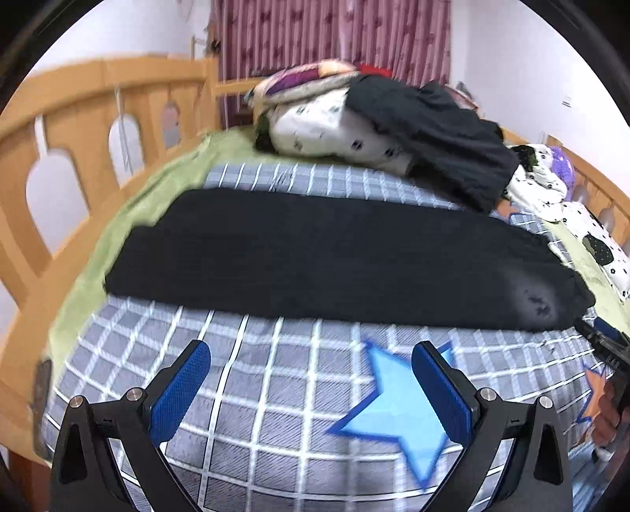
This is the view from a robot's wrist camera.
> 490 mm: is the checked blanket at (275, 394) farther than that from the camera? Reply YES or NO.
NO
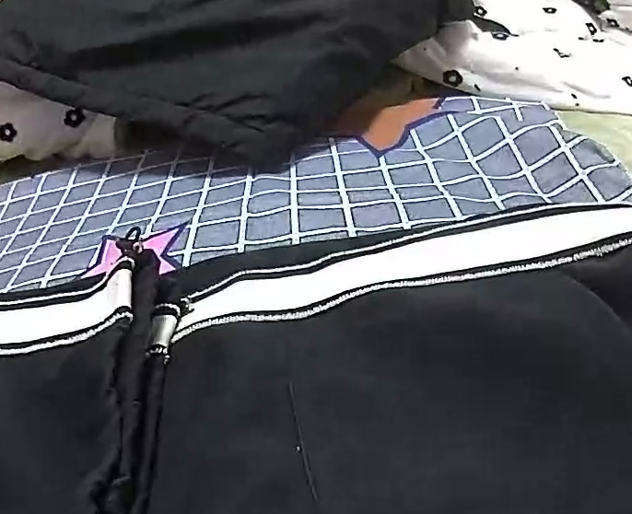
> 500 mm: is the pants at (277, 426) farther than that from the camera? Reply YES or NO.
NO
